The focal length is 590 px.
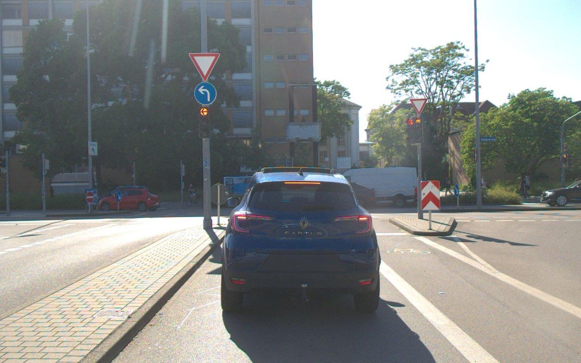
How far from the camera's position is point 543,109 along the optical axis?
1960 inches

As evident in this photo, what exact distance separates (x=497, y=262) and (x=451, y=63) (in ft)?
211

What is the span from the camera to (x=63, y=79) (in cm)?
5285

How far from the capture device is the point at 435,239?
14.3m

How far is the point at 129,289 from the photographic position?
745 centimetres

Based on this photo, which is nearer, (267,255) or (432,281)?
(267,255)

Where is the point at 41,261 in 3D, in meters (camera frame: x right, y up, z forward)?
(-4.62, -1.42, 11.09)

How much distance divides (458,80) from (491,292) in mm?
61876

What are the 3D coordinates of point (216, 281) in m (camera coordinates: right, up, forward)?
(-1.08, -1.38, 8.60)

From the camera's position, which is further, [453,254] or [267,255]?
[453,254]

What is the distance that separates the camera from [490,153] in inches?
1830

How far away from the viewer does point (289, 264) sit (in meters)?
6.21

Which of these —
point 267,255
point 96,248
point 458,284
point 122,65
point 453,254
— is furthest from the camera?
point 122,65

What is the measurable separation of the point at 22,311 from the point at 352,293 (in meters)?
3.42

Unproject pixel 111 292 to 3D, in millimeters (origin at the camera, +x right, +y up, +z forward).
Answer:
(-2181, -1282, 7260)

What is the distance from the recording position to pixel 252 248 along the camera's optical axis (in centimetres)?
618

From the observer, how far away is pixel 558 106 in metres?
43.8

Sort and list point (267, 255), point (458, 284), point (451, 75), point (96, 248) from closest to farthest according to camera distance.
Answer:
point (267, 255)
point (458, 284)
point (96, 248)
point (451, 75)

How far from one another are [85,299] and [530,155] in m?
52.3

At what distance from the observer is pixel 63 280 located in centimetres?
890

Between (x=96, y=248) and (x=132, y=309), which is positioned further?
(x=96, y=248)

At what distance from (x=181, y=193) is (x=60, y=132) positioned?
1246cm

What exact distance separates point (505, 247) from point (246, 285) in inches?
335
